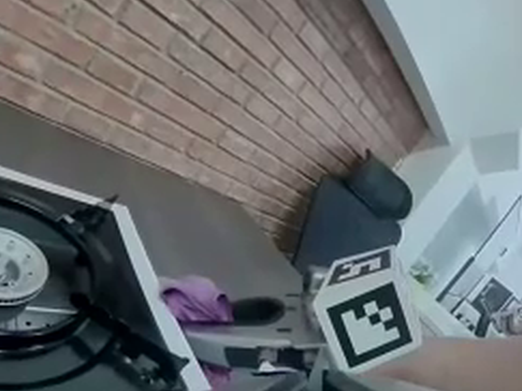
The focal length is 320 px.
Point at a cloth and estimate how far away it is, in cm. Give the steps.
Position in the image: (198, 303)
Edges: (167, 303), (229, 299)
Size in the image = √((229 − 167)² + (303 − 299)²) = 62 px
Real size ≈ 5.2 cm
Depth = focal length × real size / size in the image = 320 × 5.2 / 62 = 26.8 cm
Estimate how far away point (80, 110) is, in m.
0.57
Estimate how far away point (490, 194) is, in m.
2.05
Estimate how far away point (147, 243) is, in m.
0.46
